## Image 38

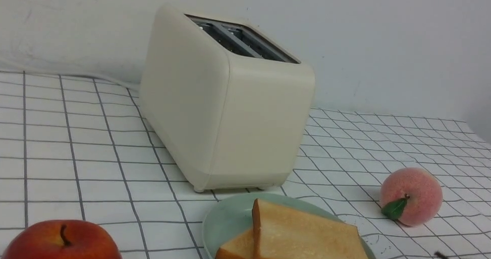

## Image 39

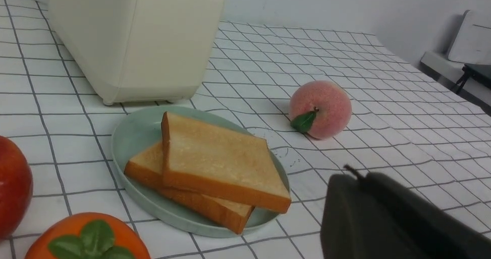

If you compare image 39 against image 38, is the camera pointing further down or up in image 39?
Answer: Down
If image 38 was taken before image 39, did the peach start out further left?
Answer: No
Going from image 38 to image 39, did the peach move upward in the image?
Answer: Yes
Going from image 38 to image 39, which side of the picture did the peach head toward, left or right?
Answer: Left
